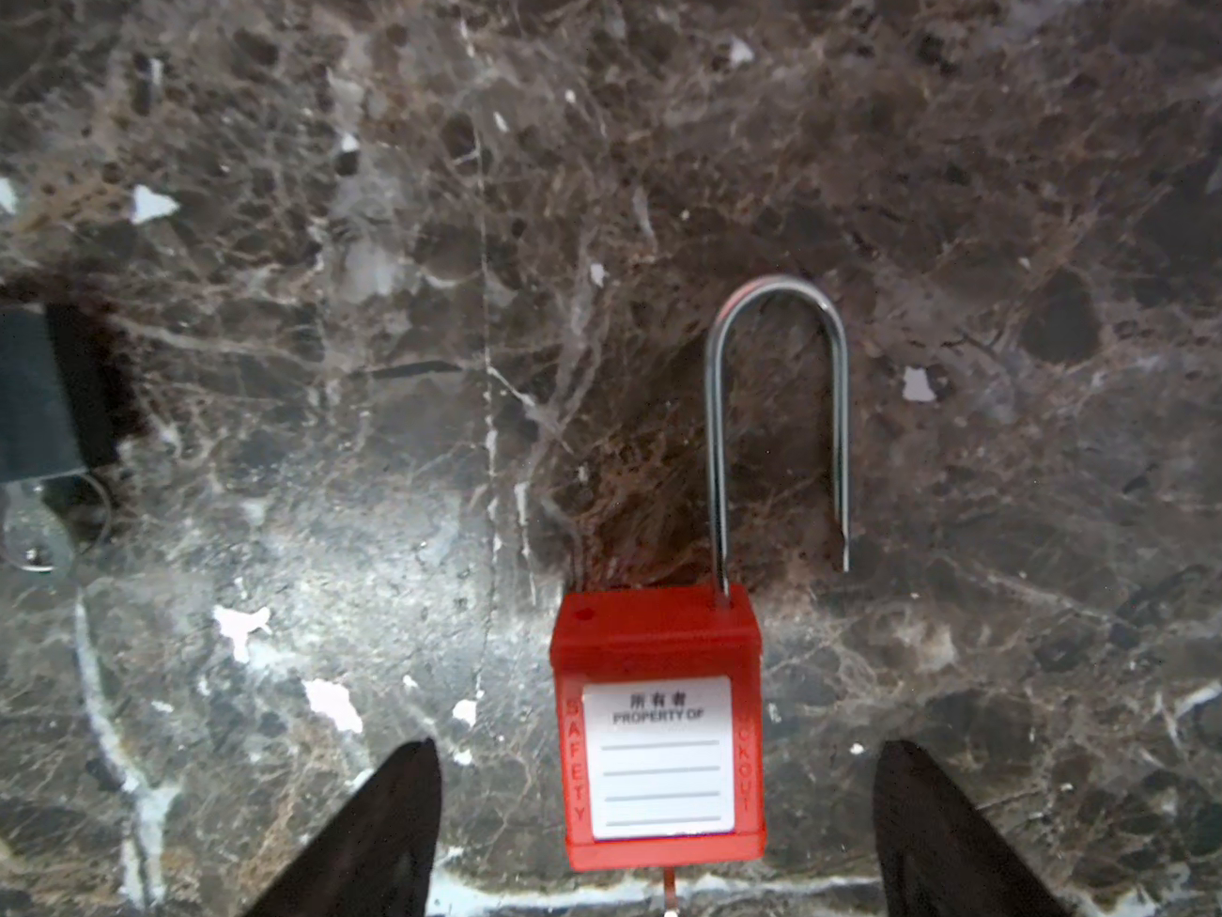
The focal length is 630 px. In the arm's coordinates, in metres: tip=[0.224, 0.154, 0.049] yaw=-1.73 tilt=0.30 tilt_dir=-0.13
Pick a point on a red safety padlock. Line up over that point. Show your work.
Red safety padlock: at (660, 728)
Spot straight below the gripper: (646, 686)
Error right in the picture ~ 0.002 m
Error up in the picture ~ -0.009 m
Picture right, in the arm's axes = (cos(yaw), sin(yaw)) = (cos(-1.73), sin(-1.73)) = (-0.159, -0.987)
Picture up, in the arm's axes = (-sin(yaw), cos(yaw)) = (0.987, -0.159)
Move = error right * picture right + error up * picture up = 0.002 * (-0.159, -0.987) + (-0.009) * (0.987, -0.159) = (-0.009, -0.001) m
New position = tip + move = (0.224, 0.154) + (-0.009, -0.001) = (0.215, 0.153) m
Distance to move = sqrt((-0.009)**2 + (-0.001)**2) = 0.009 m
Lined up to begin with (within 0.02 m)? 0.009 < 0.02, so yes
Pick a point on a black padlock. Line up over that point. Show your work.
Black padlock: at (3, 396)
Spot straight below the gripper: (646, 686)
Error right in the picture ~ -0.112 m
Error up in the picture ~ 0.050 m
Picture right, in the arm's axes = (cos(yaw), sin(yaw)) = (cos(-1.73), sin(-1.73)) = (-0.159, -0.987)
Picture up, in the arm's axes = (-sin(yaw), cos(yaw)) = (0.987, -0.159)
Move = error right * picture right + error up * picture up = -0.112 * (-0.159, -0.987) + 0.050 * (0.987, -0.159) = (0.067, 0.103) m
New position = tip + move = (0.224, 0.154) + (0.067, 0.103) = (0.291, 0.257) m
Distance to move = sqrt(0.067**2 + 0.103**2) = 0.123 m
Lined up to begin with (within 0.02 m)? 0.123 >= 0.02, so no
